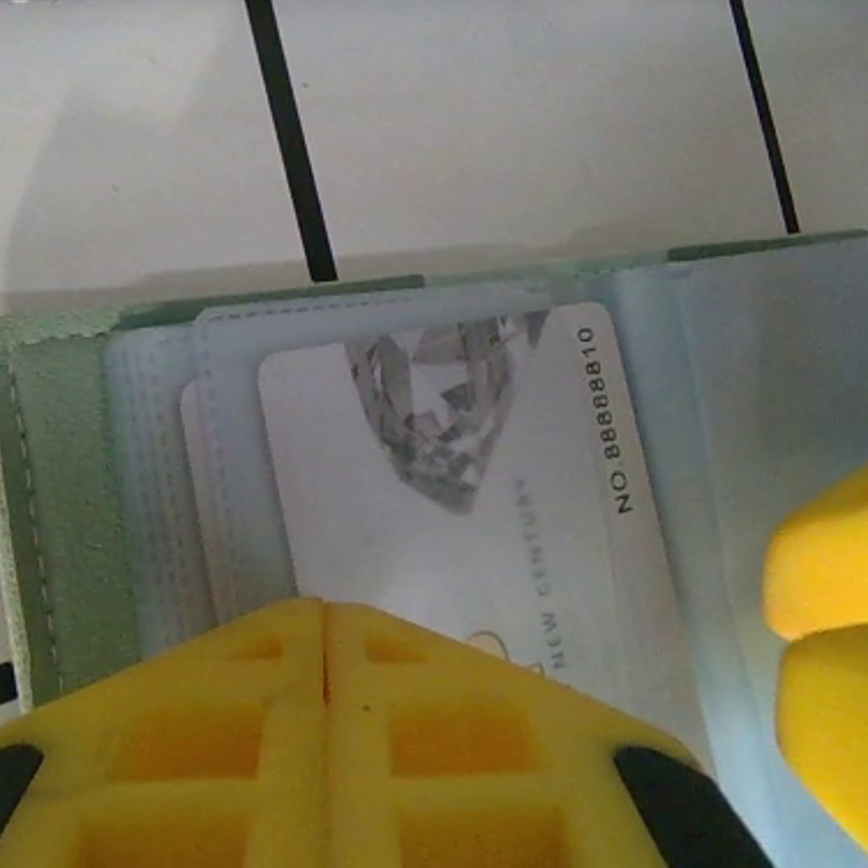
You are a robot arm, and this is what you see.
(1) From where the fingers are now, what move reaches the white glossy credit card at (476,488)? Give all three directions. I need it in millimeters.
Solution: right 20, up 5 and forward 20
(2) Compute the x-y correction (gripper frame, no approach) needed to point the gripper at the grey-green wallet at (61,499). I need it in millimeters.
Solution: left 26 and up 13
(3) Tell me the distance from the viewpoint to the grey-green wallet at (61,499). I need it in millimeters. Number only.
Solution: 95
